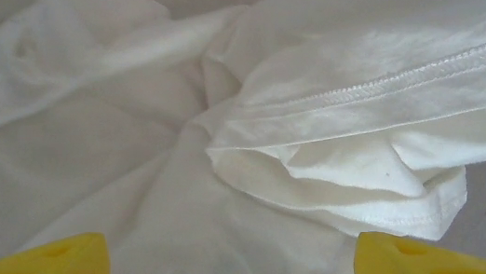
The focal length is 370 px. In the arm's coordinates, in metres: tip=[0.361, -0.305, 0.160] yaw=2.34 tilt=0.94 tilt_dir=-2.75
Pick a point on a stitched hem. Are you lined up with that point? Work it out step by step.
Stitched hem: at (401, 75)
Where the gripper would land if lowered straight down: (123, 259)
Gap right in the picture: about 0.075 m
Gap up in the picture: about 0.066 m
Picture right, in the arm's axes = (cos(yaw), sin(yaw)) = (cos(2.34), sin(2.34)) = (-0.696, 0.718)
Picture up, in the arm's axes = (-sin(yaw), cos(yaw)) = (-0.718, -0.696)
Move = gap right * picture right + gap up * picture up = 0.075 * (-0.696, 0.718) + 0.066 * (-0.718, -0.696) = (-0.100, 0.008) m
Target = tip + move = (0.361, -0.305) + (-0.100, 0.008) = (0.261, -0.297) m
Length of the move = sqrt((-0.100)^2 + 0.008^2) = 0.100 m
Lined up (within 0.02 m)? 0.100 >= 0.02, so no
